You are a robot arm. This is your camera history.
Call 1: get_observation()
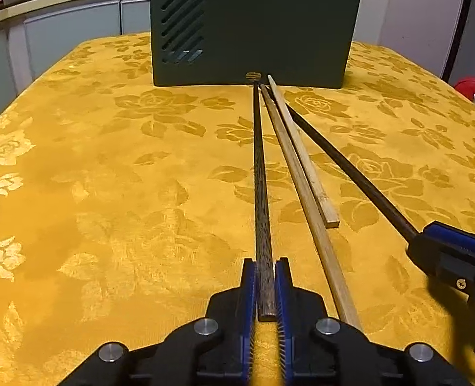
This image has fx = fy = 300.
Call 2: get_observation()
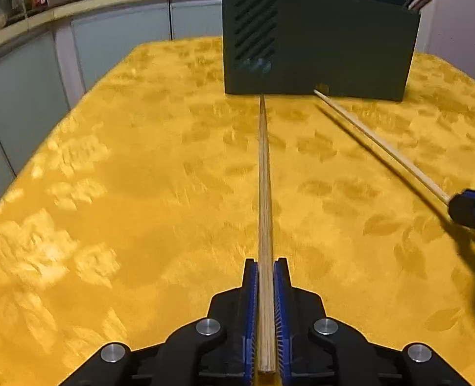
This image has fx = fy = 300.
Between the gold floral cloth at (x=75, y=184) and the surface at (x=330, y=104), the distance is 10 in.
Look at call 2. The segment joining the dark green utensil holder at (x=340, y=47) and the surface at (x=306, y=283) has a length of 10 in.
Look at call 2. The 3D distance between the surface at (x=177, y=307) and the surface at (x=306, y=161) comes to 6 in.
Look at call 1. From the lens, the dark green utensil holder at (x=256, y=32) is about 10 in away.
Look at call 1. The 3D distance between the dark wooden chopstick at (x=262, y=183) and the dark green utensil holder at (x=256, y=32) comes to 7 in.
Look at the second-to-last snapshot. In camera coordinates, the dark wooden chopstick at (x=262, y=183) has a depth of 7 in.
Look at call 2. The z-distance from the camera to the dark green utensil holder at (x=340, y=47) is 11 in.
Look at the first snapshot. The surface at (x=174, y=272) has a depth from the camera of 5 in.
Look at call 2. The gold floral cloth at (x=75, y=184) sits 8 in from the camera.
